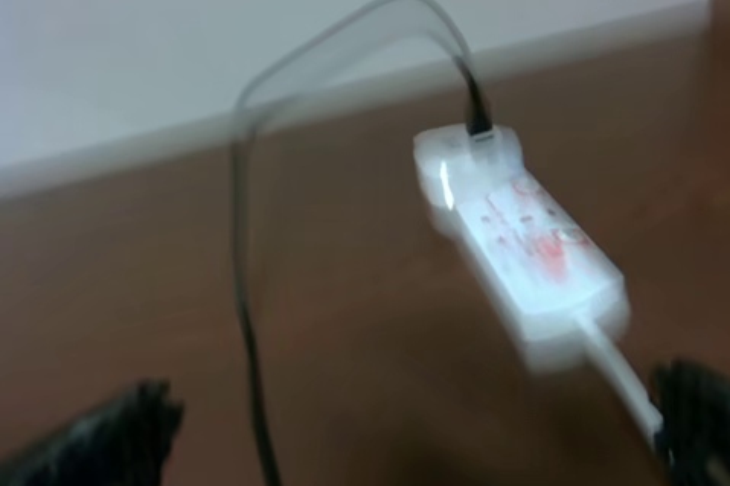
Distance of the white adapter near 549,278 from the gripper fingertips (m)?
The gap is 0.186 meters.
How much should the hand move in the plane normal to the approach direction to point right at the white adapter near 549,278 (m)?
Shift 0.079 meters to the right and 0.060 meters down.
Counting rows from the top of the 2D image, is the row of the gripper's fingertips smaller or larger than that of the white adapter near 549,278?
The row number is larger for the gripper's fingertips.
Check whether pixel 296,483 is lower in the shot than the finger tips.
Yes.
